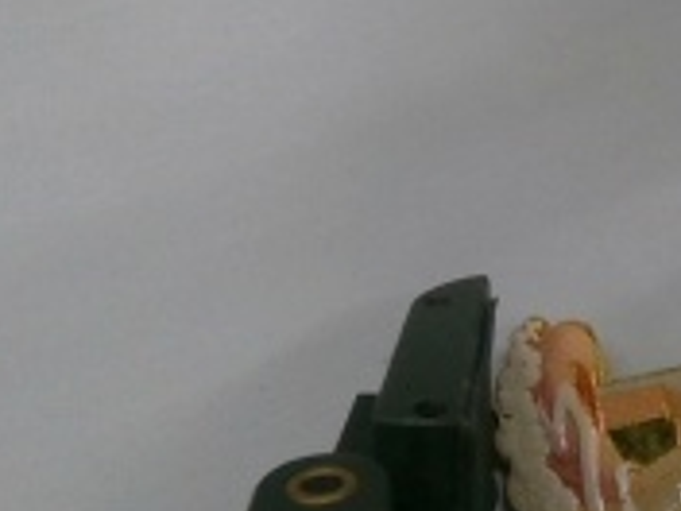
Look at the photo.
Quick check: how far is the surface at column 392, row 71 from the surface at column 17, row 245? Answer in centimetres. Somewhere around 6.6 centimetres.
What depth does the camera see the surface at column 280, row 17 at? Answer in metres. About 0.162 metres from the camera.
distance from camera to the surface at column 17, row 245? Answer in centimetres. Estimated at 14.5 centimetres.
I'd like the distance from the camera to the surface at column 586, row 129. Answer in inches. About 5.3 inches from the camera.
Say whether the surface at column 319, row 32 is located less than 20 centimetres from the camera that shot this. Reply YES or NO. YES.
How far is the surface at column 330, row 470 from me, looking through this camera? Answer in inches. It's 2.8 inches away.
